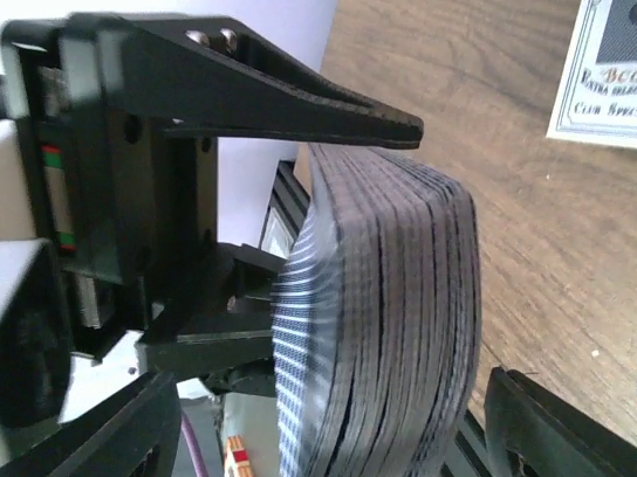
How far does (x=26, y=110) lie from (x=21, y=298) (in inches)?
1.91

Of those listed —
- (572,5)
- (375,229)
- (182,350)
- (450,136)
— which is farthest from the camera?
(450,136)

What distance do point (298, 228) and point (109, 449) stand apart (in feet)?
1.634

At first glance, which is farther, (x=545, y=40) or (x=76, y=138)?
(x=545, y=40)

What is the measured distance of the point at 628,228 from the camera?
207 mm

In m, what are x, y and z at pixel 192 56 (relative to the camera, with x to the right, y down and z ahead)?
(-0.028, -0.041, 0.101)

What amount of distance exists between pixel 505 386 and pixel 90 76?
0.110m

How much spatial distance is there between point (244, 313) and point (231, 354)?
0.016m

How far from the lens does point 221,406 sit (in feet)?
2.838

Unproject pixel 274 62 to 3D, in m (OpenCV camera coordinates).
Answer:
(-0.013, -0.054, 0.139)

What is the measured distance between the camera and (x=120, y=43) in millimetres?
100

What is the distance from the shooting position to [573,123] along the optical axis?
0.701 feet

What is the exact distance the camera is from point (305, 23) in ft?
1.789

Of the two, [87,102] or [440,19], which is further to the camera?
[440,19]

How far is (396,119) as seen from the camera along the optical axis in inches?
4.66

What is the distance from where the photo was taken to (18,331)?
8.8 cm

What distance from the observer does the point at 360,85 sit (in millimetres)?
438

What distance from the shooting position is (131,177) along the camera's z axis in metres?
0.121

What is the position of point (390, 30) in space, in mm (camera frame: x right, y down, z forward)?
(63, -182, 394)

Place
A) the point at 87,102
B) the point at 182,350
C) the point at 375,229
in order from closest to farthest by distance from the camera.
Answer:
1. the point at 375,229
2. the point at 87,102
3. the point at 182,350

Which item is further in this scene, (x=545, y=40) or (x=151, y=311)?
(x=545, y=40)

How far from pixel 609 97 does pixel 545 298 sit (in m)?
0.107

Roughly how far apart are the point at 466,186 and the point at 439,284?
0.247 m
